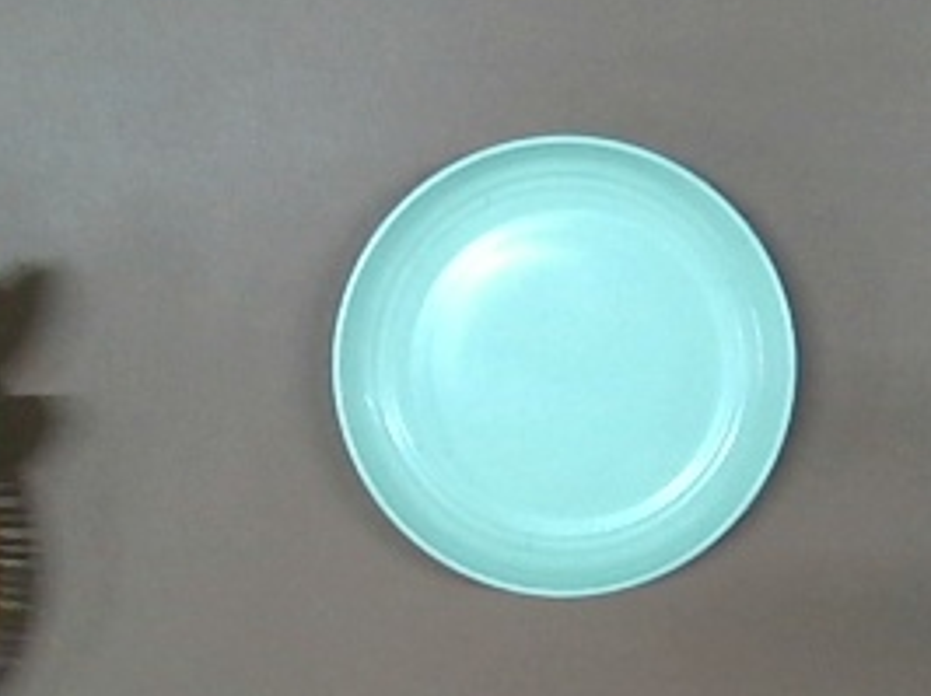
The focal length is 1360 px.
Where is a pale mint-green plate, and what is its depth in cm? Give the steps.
Location: (568, 341)
Edges: (334, 365), (796, 365)
Span in pixels = 796 - 334 = 462 px
Physical span: about 19.9 cm
Depth = focal length * physical span / span in pixels = 1360 * 19.9 / 462 = 58.6 cm
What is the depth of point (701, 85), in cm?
58.6
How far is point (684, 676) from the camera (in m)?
0.627
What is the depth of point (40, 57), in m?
0.594
